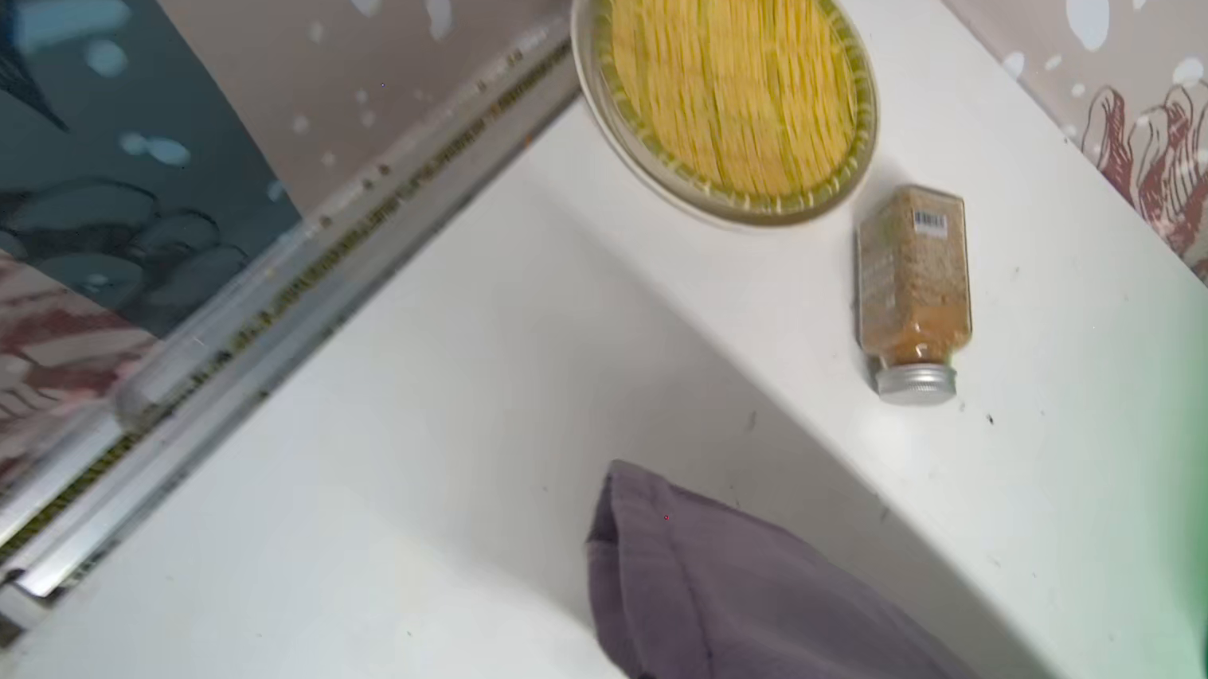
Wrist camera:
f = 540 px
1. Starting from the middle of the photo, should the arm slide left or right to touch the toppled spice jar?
right
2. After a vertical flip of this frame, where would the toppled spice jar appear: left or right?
right
